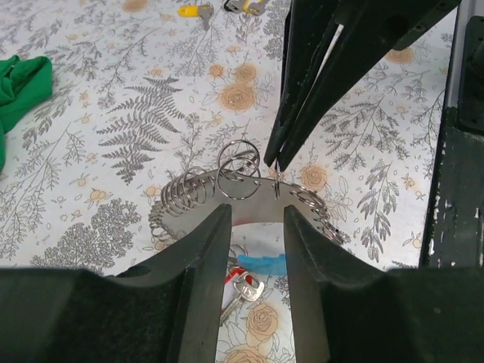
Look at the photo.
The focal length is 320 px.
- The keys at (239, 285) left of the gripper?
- yes
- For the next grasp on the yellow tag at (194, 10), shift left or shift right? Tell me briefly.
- left
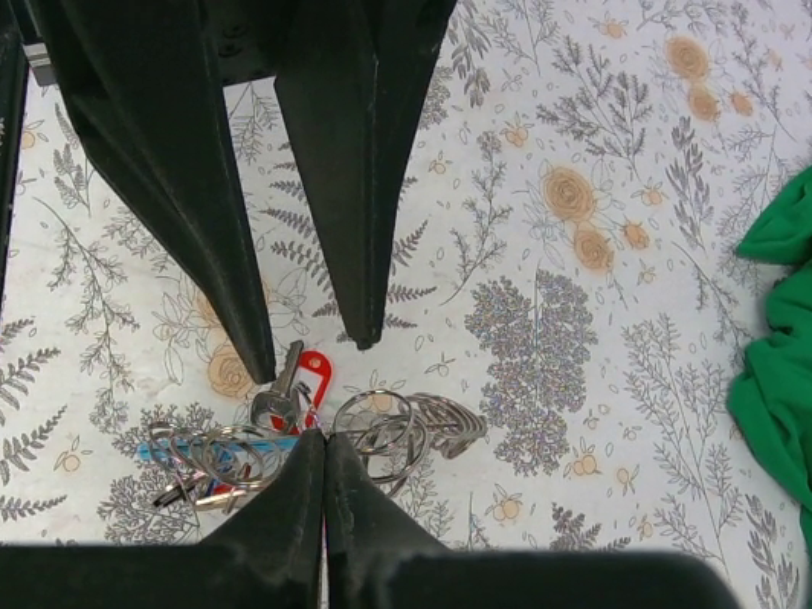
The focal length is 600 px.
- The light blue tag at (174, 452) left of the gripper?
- yes
